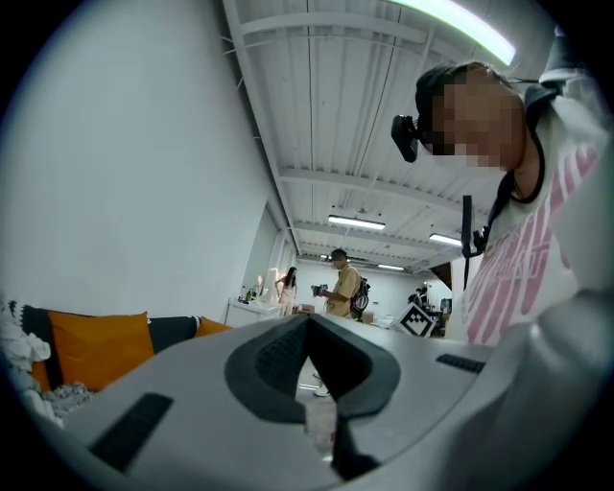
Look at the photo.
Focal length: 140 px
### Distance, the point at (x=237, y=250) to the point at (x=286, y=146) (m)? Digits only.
1.489

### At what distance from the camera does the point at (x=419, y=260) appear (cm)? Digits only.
392.6

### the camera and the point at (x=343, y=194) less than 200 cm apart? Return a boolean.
False

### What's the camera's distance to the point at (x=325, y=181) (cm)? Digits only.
195.4

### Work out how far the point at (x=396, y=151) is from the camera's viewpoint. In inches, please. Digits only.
55.0

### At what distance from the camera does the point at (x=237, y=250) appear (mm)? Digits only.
1582

